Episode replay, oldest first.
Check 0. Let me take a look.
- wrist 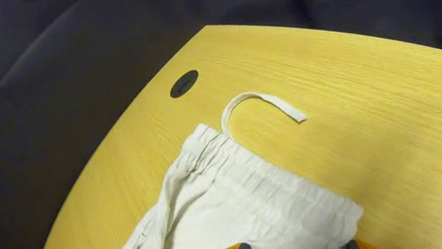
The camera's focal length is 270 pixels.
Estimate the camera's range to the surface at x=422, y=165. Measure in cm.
About 12.0 cm.
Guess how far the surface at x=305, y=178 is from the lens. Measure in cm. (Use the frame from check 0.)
Depth: 16.7 cm.
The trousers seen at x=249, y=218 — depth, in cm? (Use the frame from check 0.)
It's roughly 16.5 cm from the lens.
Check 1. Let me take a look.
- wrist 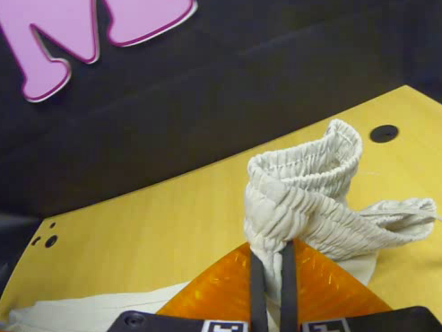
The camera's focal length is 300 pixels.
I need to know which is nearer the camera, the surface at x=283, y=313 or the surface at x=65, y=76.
The surface at x=283, y=313, it seems.
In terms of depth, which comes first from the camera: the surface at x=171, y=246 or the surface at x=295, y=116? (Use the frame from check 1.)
The closer one is the surface at x=171, y=246.
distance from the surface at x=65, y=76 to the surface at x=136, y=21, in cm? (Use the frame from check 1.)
It's about 16.6 cm.
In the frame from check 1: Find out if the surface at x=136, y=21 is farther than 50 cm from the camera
no
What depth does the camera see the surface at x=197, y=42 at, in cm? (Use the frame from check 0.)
47.6 cm, roughly.
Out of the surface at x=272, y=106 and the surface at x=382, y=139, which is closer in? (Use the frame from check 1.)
The surface at x=382, y=139 is nearer.
